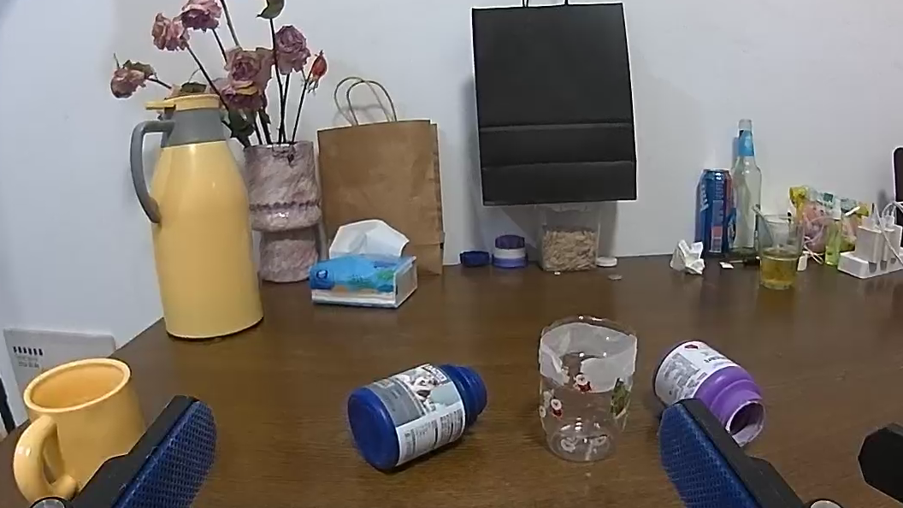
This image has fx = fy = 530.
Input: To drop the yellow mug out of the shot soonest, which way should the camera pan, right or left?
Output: right
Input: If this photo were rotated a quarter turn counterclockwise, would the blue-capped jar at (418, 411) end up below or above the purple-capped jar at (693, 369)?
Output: below
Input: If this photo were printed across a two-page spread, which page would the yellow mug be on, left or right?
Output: left
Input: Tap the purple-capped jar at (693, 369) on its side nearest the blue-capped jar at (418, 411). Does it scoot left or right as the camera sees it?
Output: right
